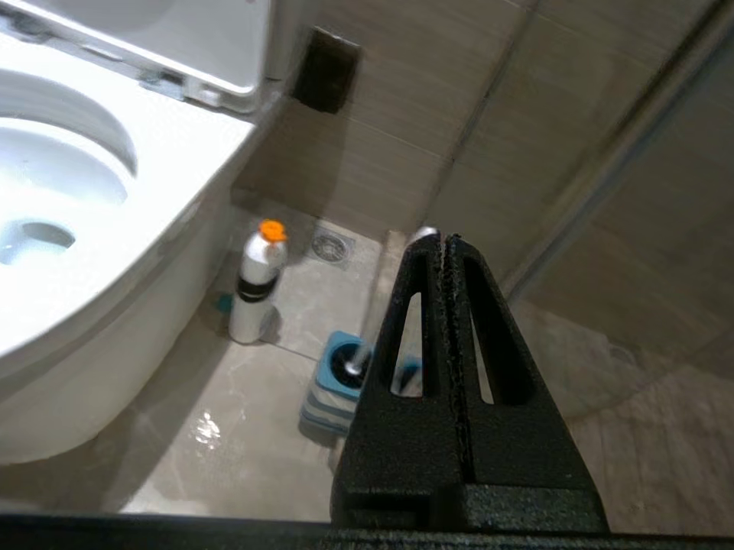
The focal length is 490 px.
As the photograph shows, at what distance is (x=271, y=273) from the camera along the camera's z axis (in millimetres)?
771

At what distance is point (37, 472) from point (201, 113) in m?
0.549

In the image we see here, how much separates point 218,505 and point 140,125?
542 mm

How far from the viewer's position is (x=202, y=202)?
0.568m

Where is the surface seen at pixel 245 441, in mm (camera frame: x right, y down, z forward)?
(-198, 271, 808)

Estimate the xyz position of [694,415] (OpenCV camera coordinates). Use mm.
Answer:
(777, 335, 1114)

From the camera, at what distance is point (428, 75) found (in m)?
0.865

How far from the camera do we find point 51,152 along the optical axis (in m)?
0.634

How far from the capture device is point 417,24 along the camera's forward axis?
0.811 meters

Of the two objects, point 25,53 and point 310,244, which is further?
point 310,244

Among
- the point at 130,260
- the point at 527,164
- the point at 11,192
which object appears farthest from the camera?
the point at 527,164

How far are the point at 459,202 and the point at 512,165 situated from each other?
13.8 cm

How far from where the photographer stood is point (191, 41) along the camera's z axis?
57.7 centimetres

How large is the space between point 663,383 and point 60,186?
1.284m

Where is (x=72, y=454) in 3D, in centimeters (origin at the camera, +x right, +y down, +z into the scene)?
(-42.8, 26.1, 72.9)

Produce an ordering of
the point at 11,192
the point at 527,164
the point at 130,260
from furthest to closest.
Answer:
the point at 527,164 → the point at 11,192 → the point at 130,260

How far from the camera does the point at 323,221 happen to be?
1.178 meters

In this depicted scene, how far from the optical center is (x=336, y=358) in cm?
75.2

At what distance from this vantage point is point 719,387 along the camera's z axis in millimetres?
1201

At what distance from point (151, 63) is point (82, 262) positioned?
0.281m

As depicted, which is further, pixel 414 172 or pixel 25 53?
pixel 414 172

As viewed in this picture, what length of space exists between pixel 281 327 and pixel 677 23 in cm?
83.0

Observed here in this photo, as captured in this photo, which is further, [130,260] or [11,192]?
[11,192]
